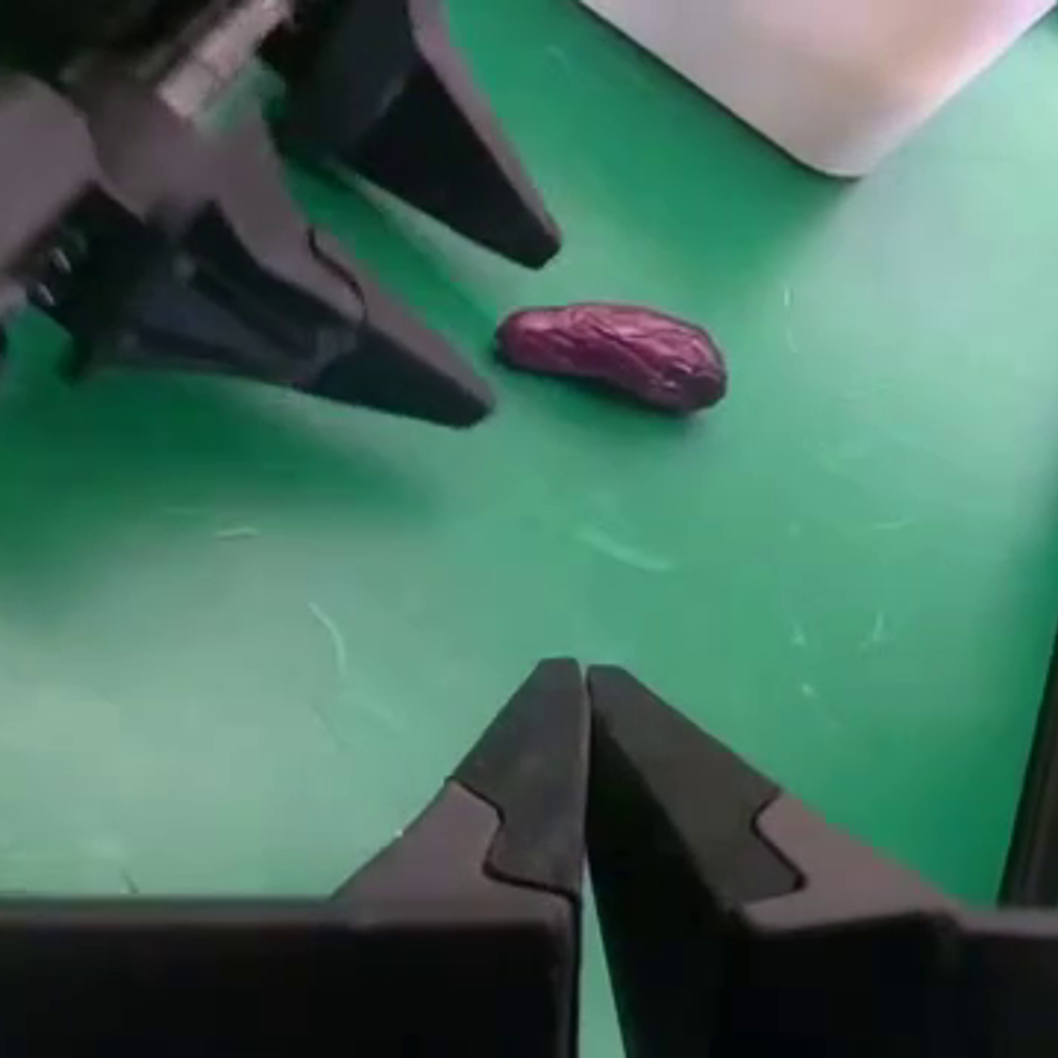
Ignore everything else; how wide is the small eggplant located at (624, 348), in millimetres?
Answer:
I'd put it at 19 mm.
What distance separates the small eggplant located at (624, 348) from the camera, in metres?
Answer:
I'd say 0.230 m.
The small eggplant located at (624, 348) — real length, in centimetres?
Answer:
Best guess, 5.6 cm.
